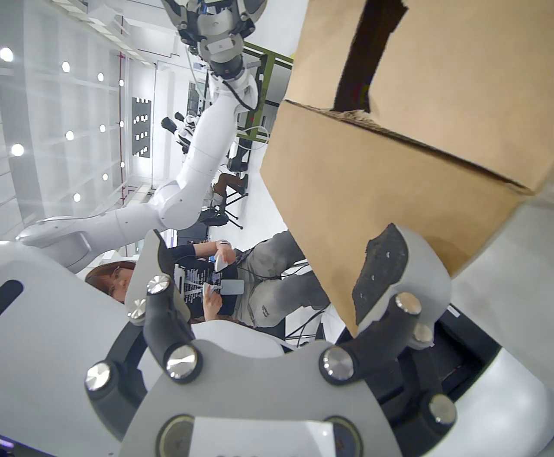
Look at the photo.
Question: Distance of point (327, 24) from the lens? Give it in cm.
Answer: 20.0 cm

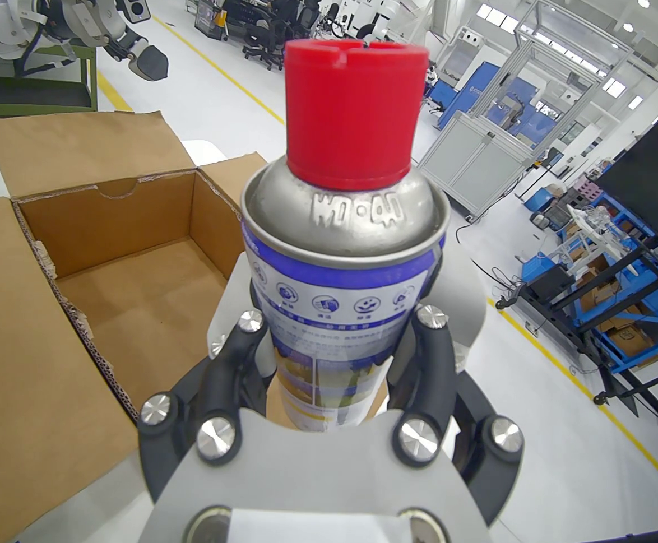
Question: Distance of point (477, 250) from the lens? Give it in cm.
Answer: 268.4 cm

